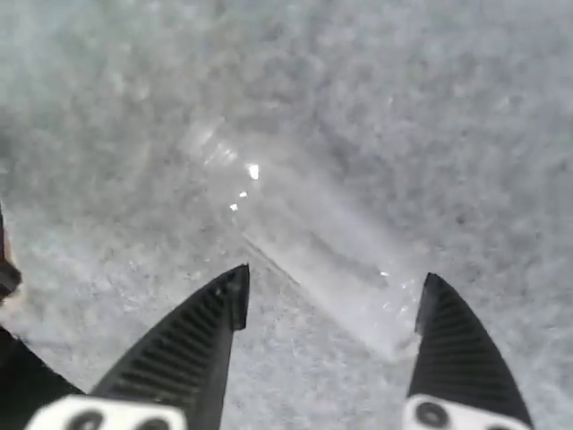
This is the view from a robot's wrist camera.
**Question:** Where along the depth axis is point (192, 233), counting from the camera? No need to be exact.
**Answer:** 7 in

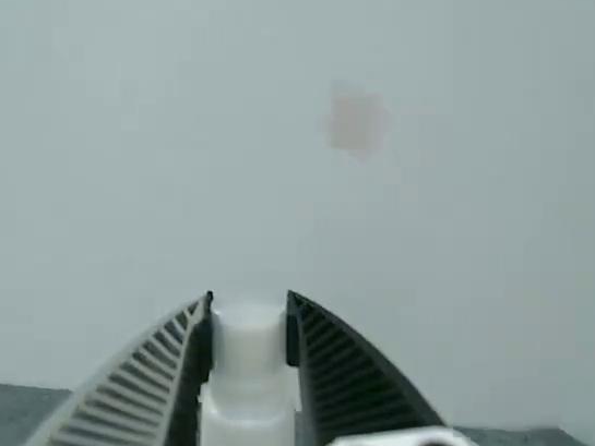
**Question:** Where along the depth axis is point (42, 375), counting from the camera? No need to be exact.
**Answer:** 20 in

